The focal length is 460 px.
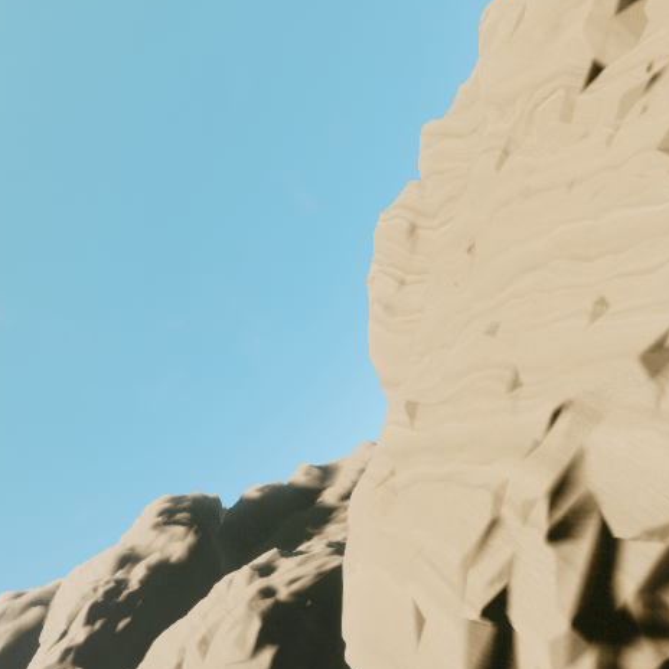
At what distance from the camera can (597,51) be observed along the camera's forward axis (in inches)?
589

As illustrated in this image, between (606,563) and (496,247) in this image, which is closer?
(606,563)

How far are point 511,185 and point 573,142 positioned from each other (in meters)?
2.30

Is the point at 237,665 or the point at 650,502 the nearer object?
the point at 650,502

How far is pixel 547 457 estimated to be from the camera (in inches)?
343

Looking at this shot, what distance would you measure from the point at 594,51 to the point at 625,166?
16.4 ft

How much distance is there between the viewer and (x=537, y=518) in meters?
8.44

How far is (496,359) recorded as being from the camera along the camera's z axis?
1191 cm

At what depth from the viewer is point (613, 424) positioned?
8.43 meters

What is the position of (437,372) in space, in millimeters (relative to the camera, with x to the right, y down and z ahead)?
(3367, 1241, 15106)

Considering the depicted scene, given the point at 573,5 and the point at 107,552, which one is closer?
the point at 573,5

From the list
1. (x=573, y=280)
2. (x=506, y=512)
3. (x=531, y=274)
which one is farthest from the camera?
(x=531, y=274)

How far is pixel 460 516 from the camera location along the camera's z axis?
9.36m

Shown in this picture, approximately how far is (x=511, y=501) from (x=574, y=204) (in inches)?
372

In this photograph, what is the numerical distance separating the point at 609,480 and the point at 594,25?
14634 mm

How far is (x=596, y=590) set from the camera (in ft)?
26.5

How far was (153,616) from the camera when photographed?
6146cm

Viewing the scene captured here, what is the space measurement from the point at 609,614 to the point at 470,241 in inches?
531

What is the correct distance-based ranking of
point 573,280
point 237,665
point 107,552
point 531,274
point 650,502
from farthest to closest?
point 107,552
point 237,665
point 531,274
point 573,280
point 650,502

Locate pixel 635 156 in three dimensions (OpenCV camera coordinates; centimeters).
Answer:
(816, -484, 1259)

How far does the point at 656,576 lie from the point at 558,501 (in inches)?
70.3

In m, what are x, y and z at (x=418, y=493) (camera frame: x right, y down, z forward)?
(2.02, 3.80, 11.07)

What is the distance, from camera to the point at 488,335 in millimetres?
12780
